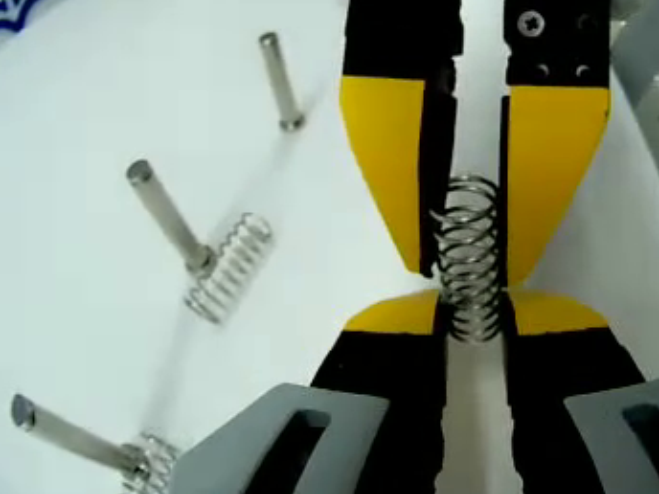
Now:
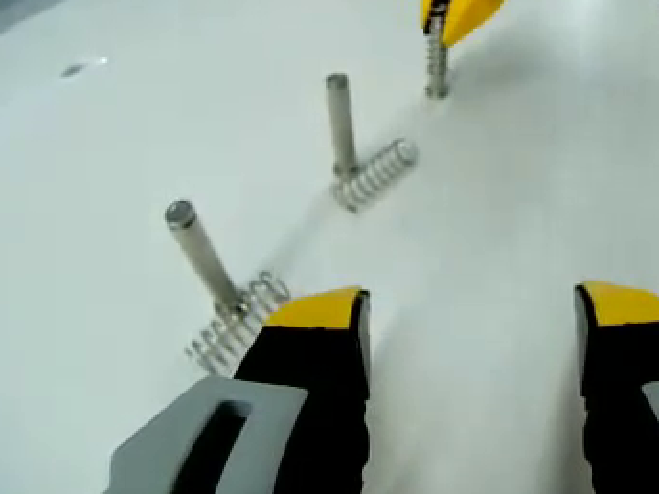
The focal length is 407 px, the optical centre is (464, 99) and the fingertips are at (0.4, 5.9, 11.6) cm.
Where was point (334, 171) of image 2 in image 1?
[187, 271]
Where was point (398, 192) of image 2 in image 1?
[262, 278]
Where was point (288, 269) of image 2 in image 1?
[168, 418]
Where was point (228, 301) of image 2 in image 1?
[127, 464]
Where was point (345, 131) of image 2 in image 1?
[180, 224]
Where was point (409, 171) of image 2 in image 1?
[269, 248]
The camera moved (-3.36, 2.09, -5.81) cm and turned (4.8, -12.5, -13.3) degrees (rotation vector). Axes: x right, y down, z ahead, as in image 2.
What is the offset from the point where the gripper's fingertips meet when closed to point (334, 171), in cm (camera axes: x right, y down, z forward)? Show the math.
In image 1: (187, 271)
Lens distortion: too large to triangulate
Depth by eye: about 21.4 cm
Right of the camera: about -7.2 cm
Down from the camera: about 4.0 cm
From the fingertips = (right, down, depth) - fingertips = (-7.2, 4.0, 21.4) - (0.4, 5.9, 11.6) = (-7.6, -1.9, 9.8) cm
Between the fingers? no
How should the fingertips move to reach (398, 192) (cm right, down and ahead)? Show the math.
In image 1: (262, 278)
Lens distortion: too large to triangulate
Depth by eye: about 20.9 cm
Right of the camera: about -3.5 cm
Down from the camera: about 4.9 cm
From the fingertips = (right, down, depth) - fingertips = (-3.5, 4.9, 20.9) - (0.4, 5.9, 11.6) = (-3.9, -1.0, 9.3) cm
Between the fingers? no
